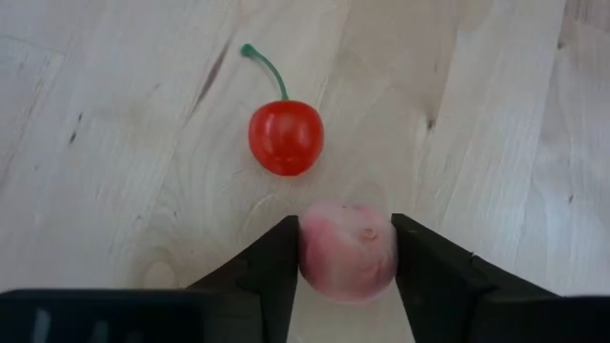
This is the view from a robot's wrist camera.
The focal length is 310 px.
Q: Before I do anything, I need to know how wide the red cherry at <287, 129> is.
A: 25 mm.
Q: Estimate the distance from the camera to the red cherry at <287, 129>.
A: 100 mm.
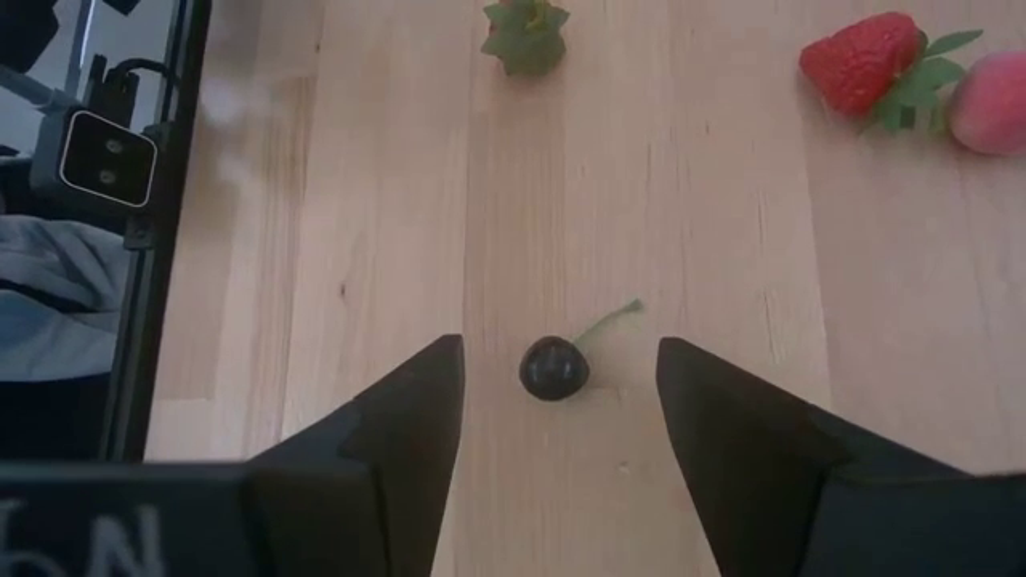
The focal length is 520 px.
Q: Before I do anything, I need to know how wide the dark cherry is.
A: 23 mm.
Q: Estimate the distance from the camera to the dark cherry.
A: 194 mm.
